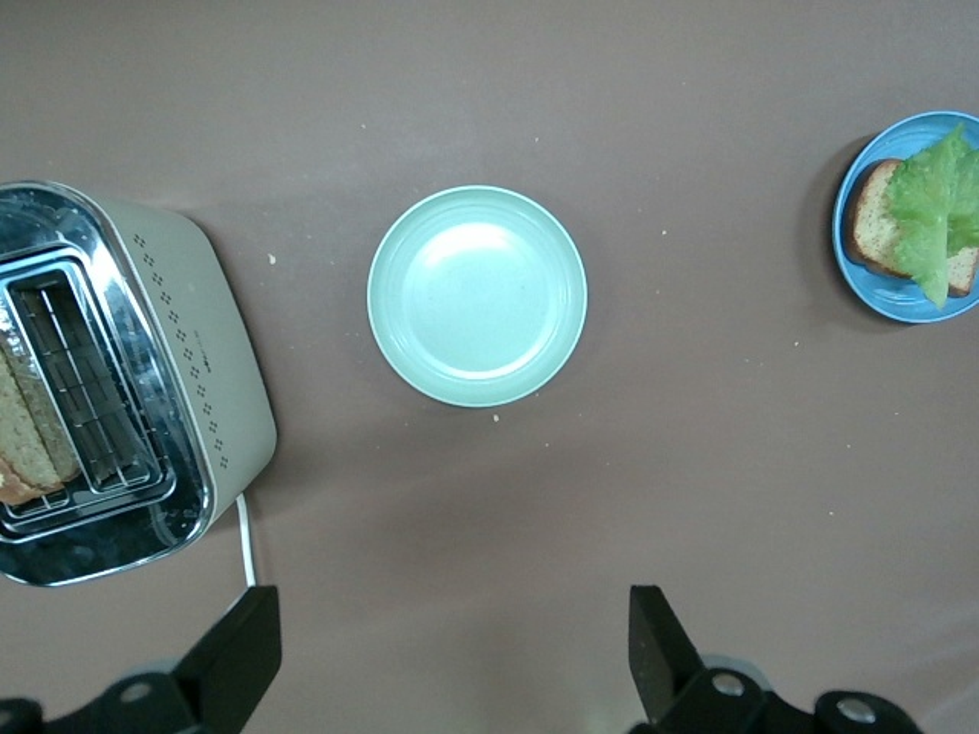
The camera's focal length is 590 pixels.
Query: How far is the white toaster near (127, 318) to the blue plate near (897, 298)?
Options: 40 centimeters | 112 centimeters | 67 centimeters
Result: 67 centimeters
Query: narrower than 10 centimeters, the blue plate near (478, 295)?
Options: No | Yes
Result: No
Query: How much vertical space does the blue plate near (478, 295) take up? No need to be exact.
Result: 2 centimeters.
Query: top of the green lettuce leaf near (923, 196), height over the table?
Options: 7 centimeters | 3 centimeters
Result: 7 centimeters
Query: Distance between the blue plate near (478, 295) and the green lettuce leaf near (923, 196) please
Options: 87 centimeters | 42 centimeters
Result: 42 centimeters
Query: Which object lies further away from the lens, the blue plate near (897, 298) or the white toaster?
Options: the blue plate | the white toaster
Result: the blue plate
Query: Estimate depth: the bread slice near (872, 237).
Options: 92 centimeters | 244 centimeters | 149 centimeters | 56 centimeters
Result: 56 centimeters
